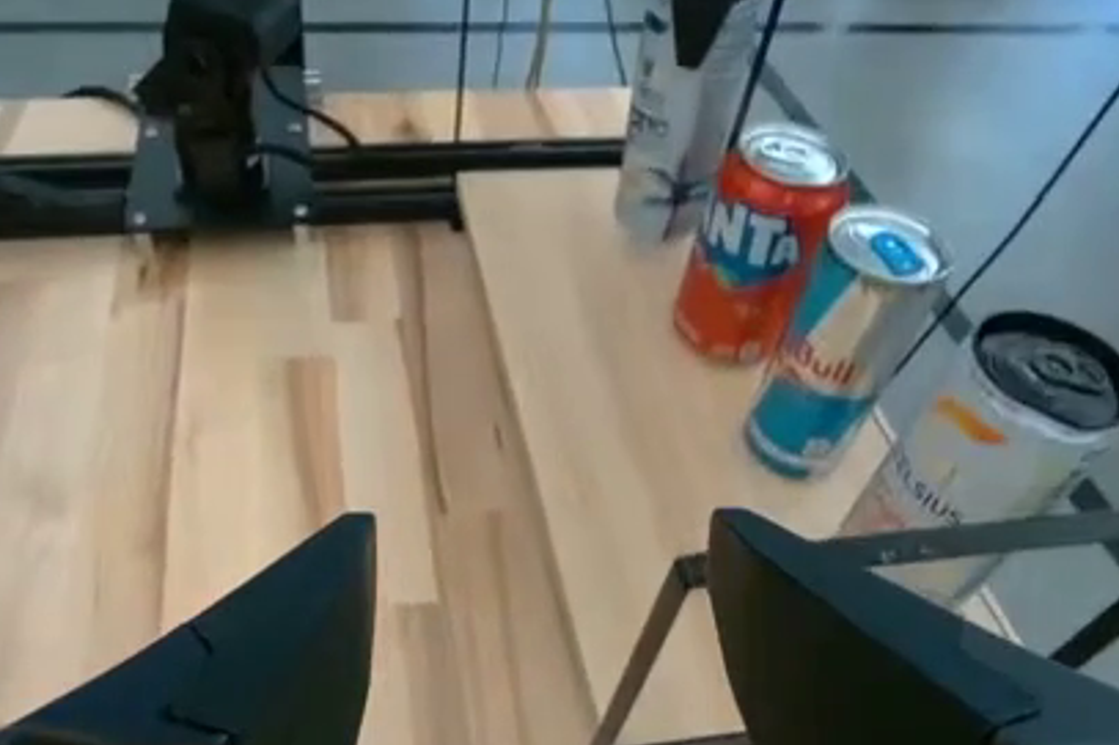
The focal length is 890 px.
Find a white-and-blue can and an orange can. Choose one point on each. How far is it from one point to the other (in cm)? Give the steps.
White-and-blue can: pixel (881, 270), depth ≈ 36.4 cm
Orange can: pixel (784, 174), depth ≈ 42.9 cm
Difference in the image plane ≈ 5.8 cm
Depth difference = 42.9 − 36.4 = 6.5 cm
Total distance = √(difference in the image plane² + depth difference²) = √(5.8² + 6.5²) = 8.7 cm
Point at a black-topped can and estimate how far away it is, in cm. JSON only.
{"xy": [1035, 408], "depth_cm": 28.8}
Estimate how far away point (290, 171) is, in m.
0.637
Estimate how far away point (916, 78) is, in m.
2.693
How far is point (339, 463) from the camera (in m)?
0.501
